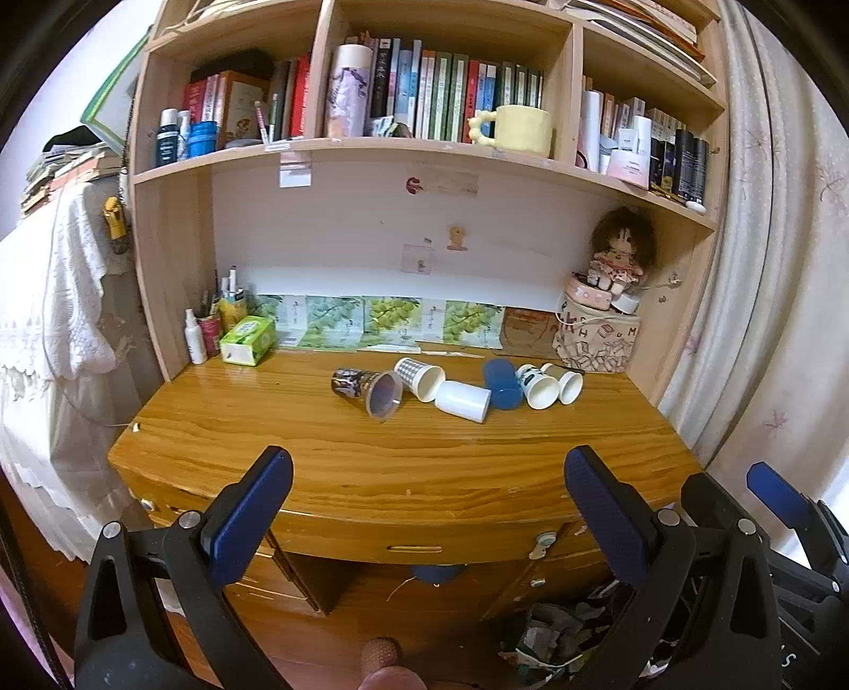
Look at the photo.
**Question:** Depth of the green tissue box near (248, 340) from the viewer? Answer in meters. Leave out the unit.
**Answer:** 0.637

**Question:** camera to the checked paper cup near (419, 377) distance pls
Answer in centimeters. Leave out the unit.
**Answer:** 58.0

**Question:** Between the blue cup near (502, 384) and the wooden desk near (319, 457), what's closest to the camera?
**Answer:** wooden desk

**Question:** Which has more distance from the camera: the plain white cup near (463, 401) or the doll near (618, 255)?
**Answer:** doll

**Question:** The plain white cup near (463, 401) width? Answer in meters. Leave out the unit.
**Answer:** 0.059

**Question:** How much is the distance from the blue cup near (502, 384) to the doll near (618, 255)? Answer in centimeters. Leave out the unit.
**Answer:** 44.3

